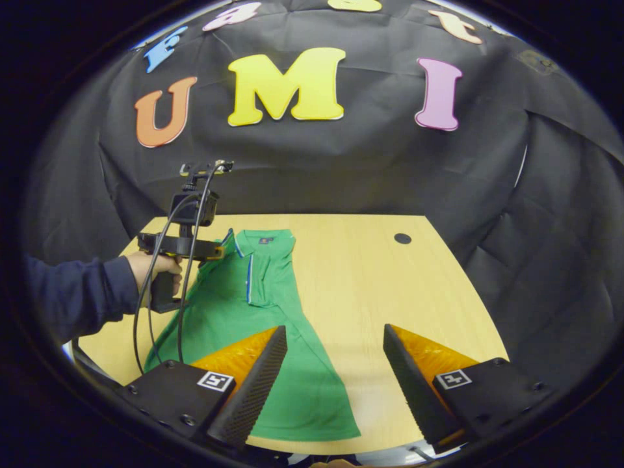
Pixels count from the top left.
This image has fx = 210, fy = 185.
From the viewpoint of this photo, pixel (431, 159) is 55.4 cm away.
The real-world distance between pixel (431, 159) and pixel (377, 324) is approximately 57.5 cm.
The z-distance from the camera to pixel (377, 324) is 34.6 cm.
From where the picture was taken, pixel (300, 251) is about 55.4 cm away.
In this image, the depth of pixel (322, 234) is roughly 62.3 cm.
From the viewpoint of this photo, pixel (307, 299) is 41.1 cm away.
